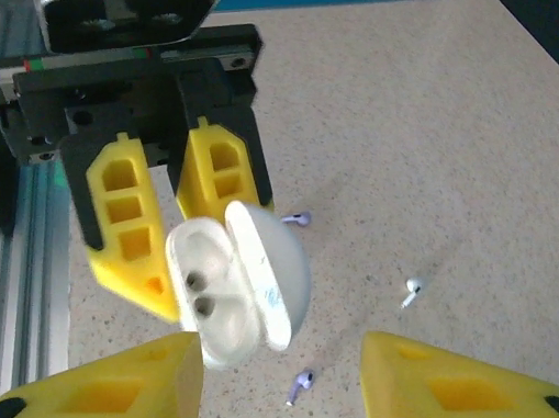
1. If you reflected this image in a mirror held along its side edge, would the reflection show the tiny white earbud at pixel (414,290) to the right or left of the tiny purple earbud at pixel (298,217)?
left
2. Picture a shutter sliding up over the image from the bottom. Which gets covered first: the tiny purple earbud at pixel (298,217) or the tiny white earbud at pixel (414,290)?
the tiny white earbud
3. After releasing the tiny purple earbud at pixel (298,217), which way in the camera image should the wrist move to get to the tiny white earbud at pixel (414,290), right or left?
right
